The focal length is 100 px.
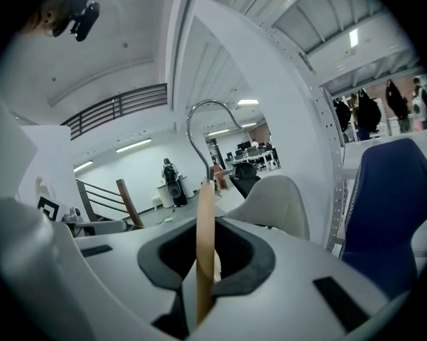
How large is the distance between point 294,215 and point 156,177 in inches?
153.40

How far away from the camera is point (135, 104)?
218.7 cm

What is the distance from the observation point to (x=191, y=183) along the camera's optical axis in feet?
12.654

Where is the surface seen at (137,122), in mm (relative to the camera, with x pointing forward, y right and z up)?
(2229, -1995, 1280)

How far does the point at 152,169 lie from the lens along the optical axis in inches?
133.98

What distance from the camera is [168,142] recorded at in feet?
11.940

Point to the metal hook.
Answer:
[213,102]

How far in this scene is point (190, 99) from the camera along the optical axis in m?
2.316

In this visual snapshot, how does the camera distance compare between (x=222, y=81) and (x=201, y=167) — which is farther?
(x=201, y=167)

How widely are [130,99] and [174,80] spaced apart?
1.747 meters

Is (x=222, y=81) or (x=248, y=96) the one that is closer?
(x=222, y=81)

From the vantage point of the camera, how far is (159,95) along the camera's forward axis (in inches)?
96.14

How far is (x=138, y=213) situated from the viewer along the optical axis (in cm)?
310.9

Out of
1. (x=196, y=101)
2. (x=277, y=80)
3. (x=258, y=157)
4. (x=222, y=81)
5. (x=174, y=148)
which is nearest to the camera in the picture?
(x=277, y=80)

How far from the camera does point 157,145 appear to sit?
3.494 meters

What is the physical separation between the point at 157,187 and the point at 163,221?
4.114 ft

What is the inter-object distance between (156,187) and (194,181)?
4.623 ft

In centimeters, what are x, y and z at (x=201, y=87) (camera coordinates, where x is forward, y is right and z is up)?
(197.0, -26.5, 188.5)
